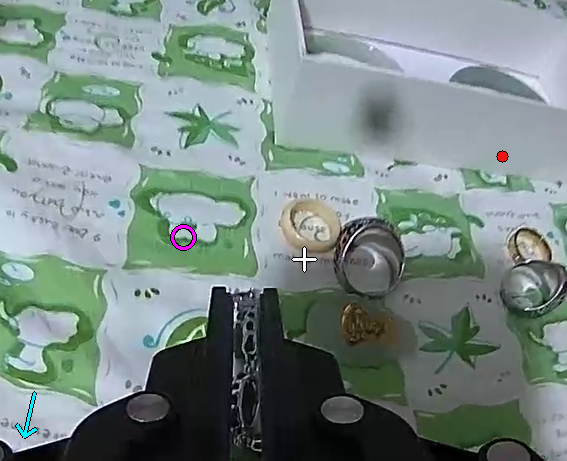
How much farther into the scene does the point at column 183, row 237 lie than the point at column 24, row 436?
52 mm

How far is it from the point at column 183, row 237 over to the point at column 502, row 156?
151 mm

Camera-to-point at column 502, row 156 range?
234 mm

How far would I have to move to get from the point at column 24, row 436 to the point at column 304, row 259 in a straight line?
109 mm

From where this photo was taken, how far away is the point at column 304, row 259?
188 mm

